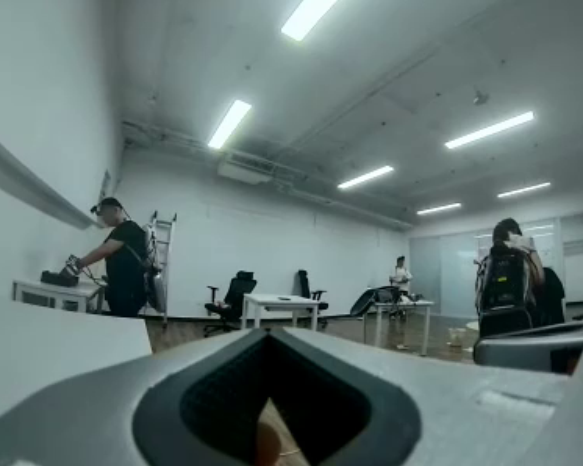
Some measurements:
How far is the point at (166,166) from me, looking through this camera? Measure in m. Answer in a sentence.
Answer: The camera sees the point at (166,166) at a depth of 3.68 m.
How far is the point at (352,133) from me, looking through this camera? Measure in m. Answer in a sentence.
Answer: The camera sees the point at (352,133) at a depth of 3.67 m.
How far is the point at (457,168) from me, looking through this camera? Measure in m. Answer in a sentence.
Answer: The camera sees the point at (457,168) at a depth of 4.72 m.
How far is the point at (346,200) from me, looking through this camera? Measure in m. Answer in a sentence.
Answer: The camera sees the point at (346,200) at a depth of 5.71 m.
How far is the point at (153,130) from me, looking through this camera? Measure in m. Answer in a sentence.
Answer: The camera sees the point at (153,130) at a depth of 2.97 m.
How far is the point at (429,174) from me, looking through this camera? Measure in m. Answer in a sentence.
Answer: The camera sees the point at (429,174) at a depth of 5.11 m.
